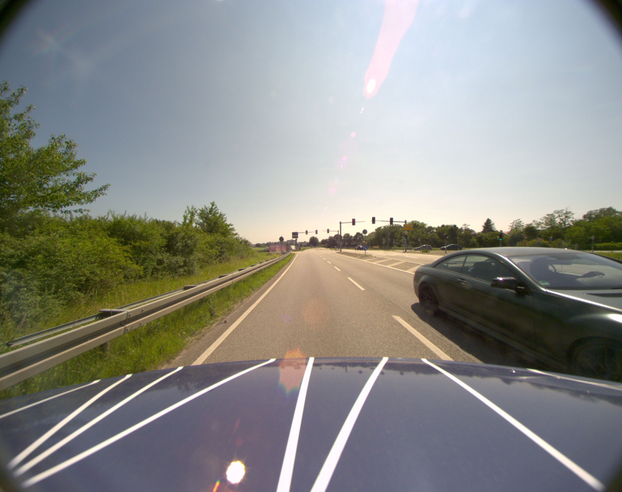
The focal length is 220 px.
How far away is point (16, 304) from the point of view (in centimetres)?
468

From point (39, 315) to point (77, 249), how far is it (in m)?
2.59

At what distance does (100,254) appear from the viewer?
23.1 ft

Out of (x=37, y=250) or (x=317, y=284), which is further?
(x=317, y=284)

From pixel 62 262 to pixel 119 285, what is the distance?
1.55 meters

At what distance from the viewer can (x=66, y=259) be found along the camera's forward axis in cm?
568

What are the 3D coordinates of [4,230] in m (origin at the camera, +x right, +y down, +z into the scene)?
(-8.97, -0.52, 6.37)

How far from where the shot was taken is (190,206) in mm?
16019

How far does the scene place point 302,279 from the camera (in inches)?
445

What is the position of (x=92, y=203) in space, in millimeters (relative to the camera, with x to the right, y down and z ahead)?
(-8154, -1663, 8121)

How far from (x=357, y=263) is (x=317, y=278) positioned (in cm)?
815

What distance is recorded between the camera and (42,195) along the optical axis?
6.94 meters

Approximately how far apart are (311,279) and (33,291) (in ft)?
28.7

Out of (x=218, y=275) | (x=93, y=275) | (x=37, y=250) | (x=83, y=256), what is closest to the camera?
(x=37, y=250)

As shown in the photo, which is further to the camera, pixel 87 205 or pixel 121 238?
pixel 121 238

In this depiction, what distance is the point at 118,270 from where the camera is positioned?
7.34m

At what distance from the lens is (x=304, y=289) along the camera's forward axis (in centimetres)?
860

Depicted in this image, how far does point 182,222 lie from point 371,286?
14631 millimetres

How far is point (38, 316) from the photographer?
4.88m

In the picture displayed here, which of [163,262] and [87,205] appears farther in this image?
[163,262]

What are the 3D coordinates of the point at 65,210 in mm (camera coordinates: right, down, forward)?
(-8209, -1259, 7276)

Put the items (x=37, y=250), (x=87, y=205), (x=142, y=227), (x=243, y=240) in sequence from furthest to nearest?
(x=243, y=240) → (x=142, y=227) → (x=87, y=205) → (x=37, y=250)

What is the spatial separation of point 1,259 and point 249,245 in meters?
21.7
